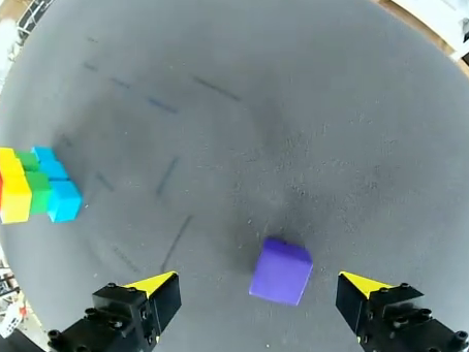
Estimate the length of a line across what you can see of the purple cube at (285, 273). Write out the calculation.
Real size ≈ 3.1 cm
Opposite edges: (256, 263), (308, 281)
Apparent size = sqrt((308 - 256)^2 + (281 - 263)^2) = 55 px
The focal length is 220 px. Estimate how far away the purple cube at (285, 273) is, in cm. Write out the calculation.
Distance = focal length * real size / apparent size = 220 * 3.1 / 55 = 12.4 cm
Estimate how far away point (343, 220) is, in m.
0.143
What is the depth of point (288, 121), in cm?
14.3
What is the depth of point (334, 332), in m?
0.147
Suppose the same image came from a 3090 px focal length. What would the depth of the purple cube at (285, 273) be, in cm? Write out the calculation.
Distance = focal length * real size / apparent size = 3090 * 3.1 / 55 = 174.2 cm
